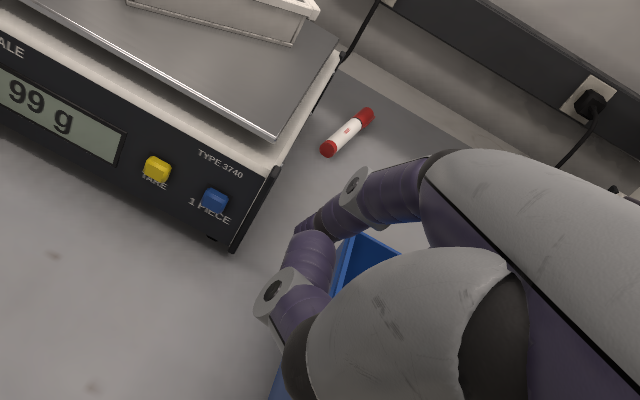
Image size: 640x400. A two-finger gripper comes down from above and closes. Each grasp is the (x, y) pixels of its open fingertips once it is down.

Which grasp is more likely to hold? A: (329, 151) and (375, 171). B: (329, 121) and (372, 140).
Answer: B

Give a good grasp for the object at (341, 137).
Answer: [[335, 124], [360, 143]]

